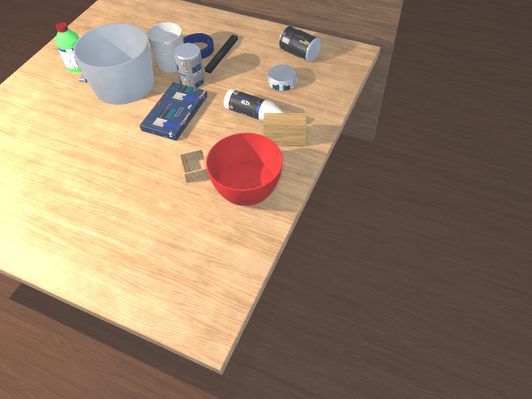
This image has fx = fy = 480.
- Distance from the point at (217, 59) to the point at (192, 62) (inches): 5.9 inches
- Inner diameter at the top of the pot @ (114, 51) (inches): 7.6 inches
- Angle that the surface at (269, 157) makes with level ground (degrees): 74°
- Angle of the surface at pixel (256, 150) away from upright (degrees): 16°
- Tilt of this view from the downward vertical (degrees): 37°
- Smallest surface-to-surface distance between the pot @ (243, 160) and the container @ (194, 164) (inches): 0.5 inches
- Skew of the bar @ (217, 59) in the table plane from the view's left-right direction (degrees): 65°
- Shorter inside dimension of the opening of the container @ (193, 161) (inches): 2.2 inches
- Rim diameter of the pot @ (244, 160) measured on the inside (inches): 6.8 inches
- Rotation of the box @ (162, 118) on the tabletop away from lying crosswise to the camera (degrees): 68°
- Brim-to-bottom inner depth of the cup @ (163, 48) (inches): 4.3 inches
